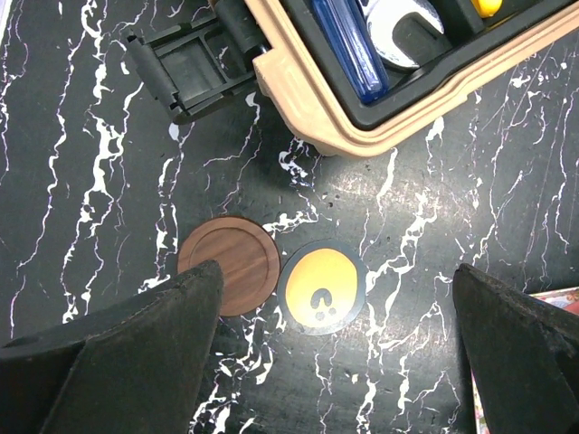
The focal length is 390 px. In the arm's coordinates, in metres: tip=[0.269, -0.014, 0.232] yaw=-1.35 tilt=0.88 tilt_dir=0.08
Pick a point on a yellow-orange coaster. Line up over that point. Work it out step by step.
Yellow-orange coaster: at (322, 282)
Spot straight below the gripper: (301, 238)
Offset right in the image ≈ 0.020 m
Offset up in the image ≈ -0.041 m
Image right, in the arm's axes = (cos(yaw), sin(yaw)) = (cos(-1.35), sin(-1.35)) = (0.219, -0.976)
Image up, in the arm's axes = (-sin(yaw), cos(yaw)) = (0.976, 0.219)
Move = offset right × image right + offset up × image up = 0.020 × (0.219, -0.976) + (-0.041) × (0.976, 0.219) = (-0.036, -0.028) m
Goal = tip + move = (0.269, -0.014) + (-0.036, -0.028) = (0.233, -0.042) m
Distance to move = √((-0.036)² + (-0.028)²) = 0.046 m
Lined up before moving (within 0.02 m)? 0.046 ≥ 0.02, so no
